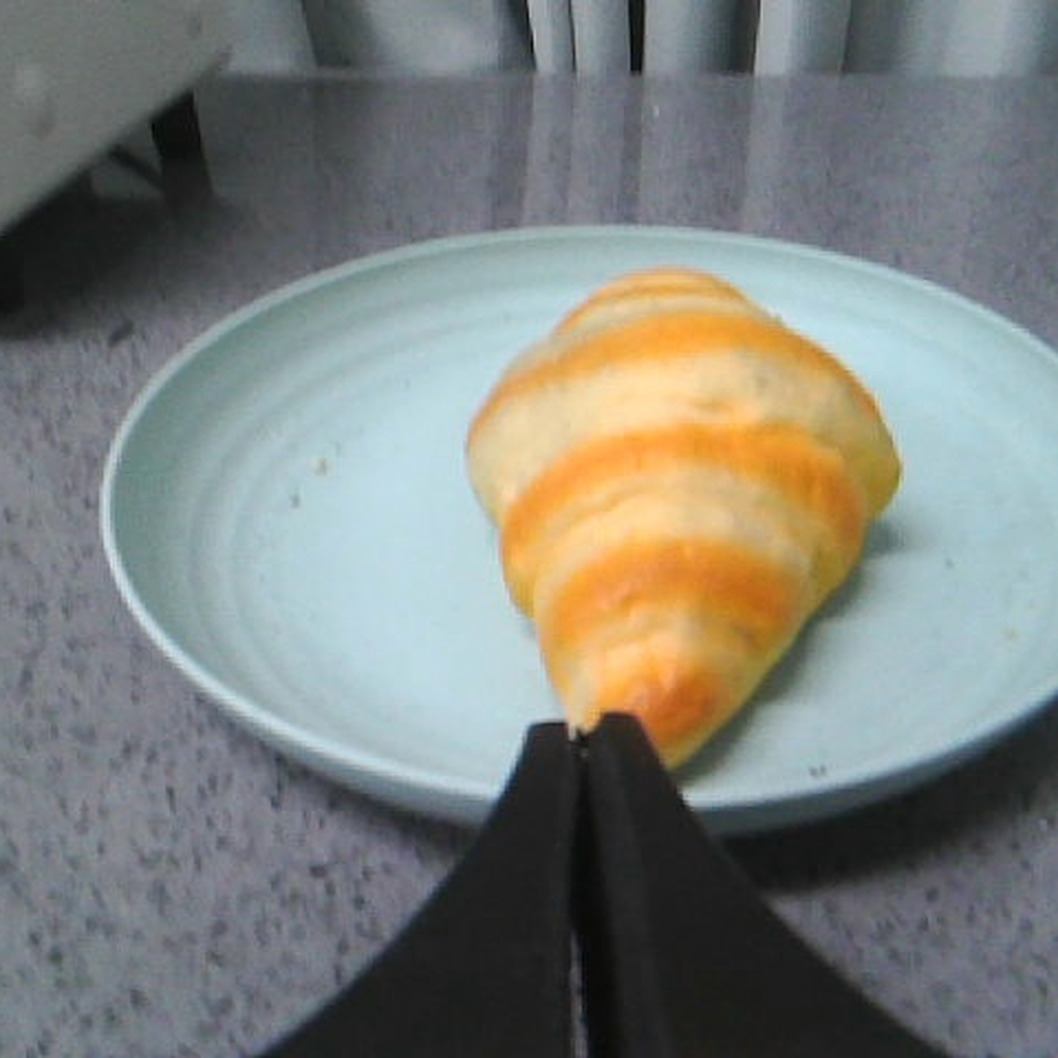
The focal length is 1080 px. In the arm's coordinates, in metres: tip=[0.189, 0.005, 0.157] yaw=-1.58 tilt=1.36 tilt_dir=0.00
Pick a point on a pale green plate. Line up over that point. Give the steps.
Pale green plate: at (303, 541)
Where the gripper would land: (623, 1050)
Error right in the image ≈ -0.063 m
Error up in the image ≈ 0.106 m
Image right, in the arm's axes = (cos(yaw), sin(yaw)) = (cos(-1.58), sin(-1.58)) = (-0.009, -1.000)
Image up, in the arm's axes = (-sin(yaw), cos(yaw)) = (1.000, -0.009)
Move = error right × image right + error up × image up = -0.063 × (-0.009, -1.000) + 0.106 × (1.000, -0.009) = (0.107, 0.062) m
New position = tip + move = (0.189, 0.005) + (0.107, 0.062) = (0.296, 0.067) m
Distance to move = √(0.107² + 0.062²) = 0.124 m
Lined up before the move (within 0.02 m)? 0.124 ≥ 0.02, so no
